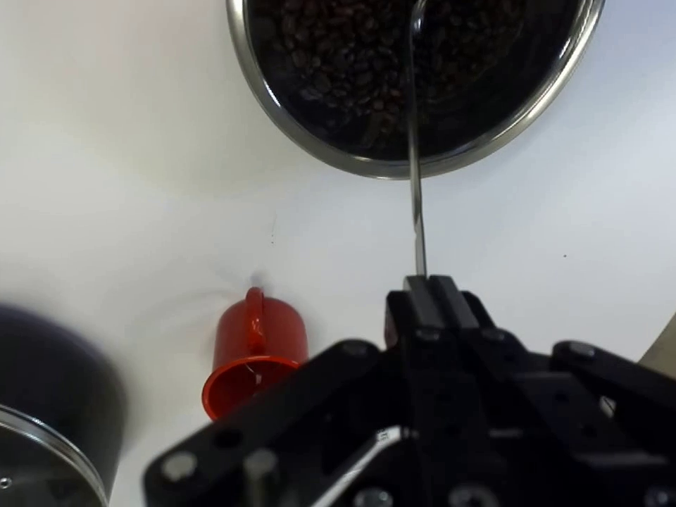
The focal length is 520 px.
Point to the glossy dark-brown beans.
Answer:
(339, 55)

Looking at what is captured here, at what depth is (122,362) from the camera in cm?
46.4

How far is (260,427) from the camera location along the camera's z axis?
9.4 centimetres

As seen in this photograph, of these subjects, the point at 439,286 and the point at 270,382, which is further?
the point at 270,382

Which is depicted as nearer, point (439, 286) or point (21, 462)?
point (439, 286)

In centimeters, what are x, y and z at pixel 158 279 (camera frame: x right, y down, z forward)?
(-14.8, 2.1, 42.3)

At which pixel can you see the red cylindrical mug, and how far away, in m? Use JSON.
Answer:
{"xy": [284, 331], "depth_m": 0.411}

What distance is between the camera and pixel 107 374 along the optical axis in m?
0.46

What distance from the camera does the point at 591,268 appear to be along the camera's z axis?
46.3 cm

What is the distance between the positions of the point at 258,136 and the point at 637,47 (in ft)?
0.90

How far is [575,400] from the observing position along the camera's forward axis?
3.92 inches

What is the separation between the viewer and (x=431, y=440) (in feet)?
0.29

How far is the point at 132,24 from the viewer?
33.0 cm

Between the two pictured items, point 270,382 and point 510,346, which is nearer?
point 510,346

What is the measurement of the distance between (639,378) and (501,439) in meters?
0.04

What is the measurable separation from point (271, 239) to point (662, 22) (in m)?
0.32

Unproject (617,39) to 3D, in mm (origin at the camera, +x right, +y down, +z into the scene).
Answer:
(195, -149, 363)

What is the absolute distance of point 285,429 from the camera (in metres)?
0.09

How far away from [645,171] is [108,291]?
0.45 meters
